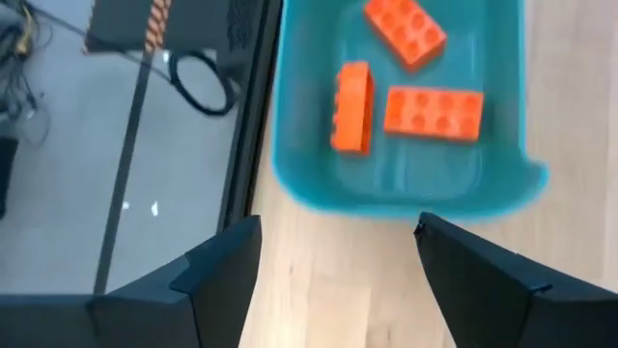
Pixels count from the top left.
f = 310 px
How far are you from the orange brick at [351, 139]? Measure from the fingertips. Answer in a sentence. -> The separation between the fingertips and the orange brick at [351, 139] measures 0.107 m.
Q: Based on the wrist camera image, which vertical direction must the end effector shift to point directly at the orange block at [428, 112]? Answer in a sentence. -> Pointing the TCP at the orange block at [428, 112] means moving it in the image up.
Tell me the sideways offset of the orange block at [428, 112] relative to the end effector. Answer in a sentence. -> With respect to the gripper tips, the lateral displacement of the orange block at [428, 112] is 0.065 m to the right.
